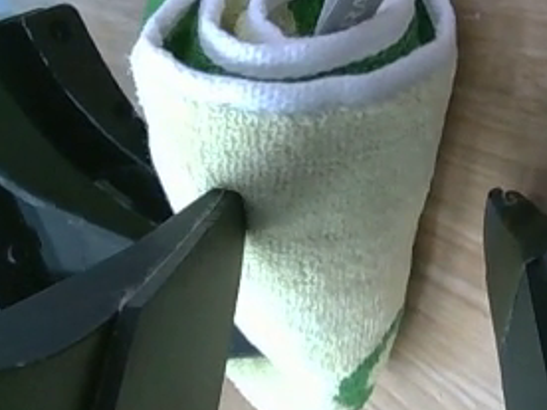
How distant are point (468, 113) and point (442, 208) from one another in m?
0.028

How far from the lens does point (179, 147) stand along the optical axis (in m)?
0.147

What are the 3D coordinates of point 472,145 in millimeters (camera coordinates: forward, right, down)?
(155, 41, -12)

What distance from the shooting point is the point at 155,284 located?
0.335 ft

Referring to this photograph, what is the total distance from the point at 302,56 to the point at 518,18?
1.53 inches

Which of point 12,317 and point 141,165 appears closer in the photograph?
point 12,317

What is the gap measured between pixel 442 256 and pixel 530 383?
65mm

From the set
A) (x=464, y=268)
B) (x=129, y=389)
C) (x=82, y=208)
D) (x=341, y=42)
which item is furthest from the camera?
(x=82, y=208)

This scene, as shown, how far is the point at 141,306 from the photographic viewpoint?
9.5cm

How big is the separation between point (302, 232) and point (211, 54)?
0.040m

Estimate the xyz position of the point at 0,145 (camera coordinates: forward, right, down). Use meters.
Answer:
(0.213, -0.071, -0.016)

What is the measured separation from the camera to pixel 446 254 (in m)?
0.179

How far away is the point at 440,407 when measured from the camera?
0.208 m

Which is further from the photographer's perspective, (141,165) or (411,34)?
(141,165)

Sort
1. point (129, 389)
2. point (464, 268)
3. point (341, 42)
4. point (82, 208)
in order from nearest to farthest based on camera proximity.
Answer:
point (129, 389)
point (341, 42)
point (464, 268)
point (82, 208)

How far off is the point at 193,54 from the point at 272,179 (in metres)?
0.027

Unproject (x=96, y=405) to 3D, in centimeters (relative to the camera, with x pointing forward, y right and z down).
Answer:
(8.3, -1.7, 2.0)

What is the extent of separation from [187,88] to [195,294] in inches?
1.41

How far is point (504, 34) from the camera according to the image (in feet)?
0.442

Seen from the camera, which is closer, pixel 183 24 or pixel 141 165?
pixel 183 24

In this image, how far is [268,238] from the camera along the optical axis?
0.515 feet

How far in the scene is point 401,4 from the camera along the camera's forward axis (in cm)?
13.3

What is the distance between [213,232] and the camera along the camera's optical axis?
13.1 centimetres
